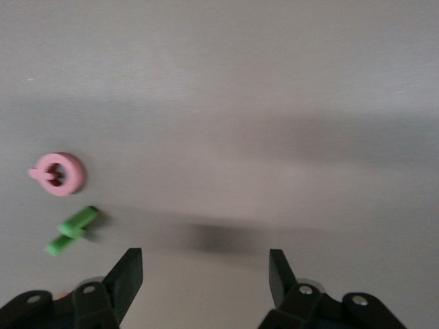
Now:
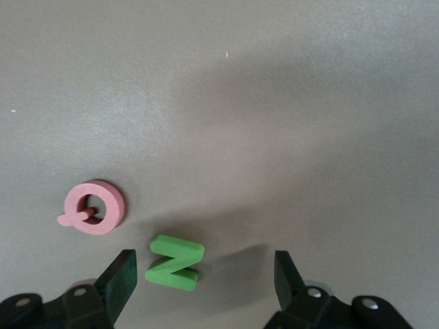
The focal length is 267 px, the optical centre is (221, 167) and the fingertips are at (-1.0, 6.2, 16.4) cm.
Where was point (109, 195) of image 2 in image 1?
[74, 169]
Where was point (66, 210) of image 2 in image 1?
[36, 167]
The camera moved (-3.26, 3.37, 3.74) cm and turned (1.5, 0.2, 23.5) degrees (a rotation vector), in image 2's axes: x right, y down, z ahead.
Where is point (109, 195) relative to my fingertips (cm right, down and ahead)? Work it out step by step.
Match in image 1: (74, 169)
Lens distortion: small
With the camera's turn undone = (74, 169) rotated by (-1.5, -0.2, -23.5) degrees = (87, 235)
Parallax in y = 235 - 195 = 40 px
Pixels from centre = 235 - 167 = 68 px
Depth = (focal length × move down - pixels from centre × move ahead) / parallax = (267 × 3.37 - 68 × 3.74) / 40 = (899.79 - 254.32) / 40 = 645.47 / 40 = 16.1 cm
Right of the camera = (x - centre x) × depth / focal length = (109 - 221) × 16.1 / 267 = -6.8 cm
Down from the camera = (y - centre y) × depth / focal length = (195 - 167) × 16.1 / 267 = 1.7 cm
Offset = (right, down, depth) - fingertips = (-6.8, 1.7, 16.1) - (-1.0, 6.2, 16.4) = (-5.8, -4.5, -0.3) cm
Between the fingers? no
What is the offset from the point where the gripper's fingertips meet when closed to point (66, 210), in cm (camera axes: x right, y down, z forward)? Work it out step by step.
Match in image 1: (36, 167)
Lens distortion: small
With the camera's turn undone = (36, 167) rotated by (-1.5, -0.2, -23.5) degrees = (51, 248)
Parallax in y = 248 - 210 = 38 px
Pixels from centre = 248 - 167 = 81 px
Depth = (focal length × move down - pixels from centre × move ahead) / parallax = (267 × 3.37 - 81 × 3.74) / 38 = (899.79 - 302.94) / 38 = 596.85 / 38 = 15.7 cm
Right of the camera ≈ -9.3 cm
Down from the camera ≈ 2.6 cm
Offset = (right, down, depth) - fingertips = (-9.3, 2.6, 15.7) - (-1.0, 6.2, 16.4) = (-8.3, -3.6, -0.7) cm
Between the fingers? no
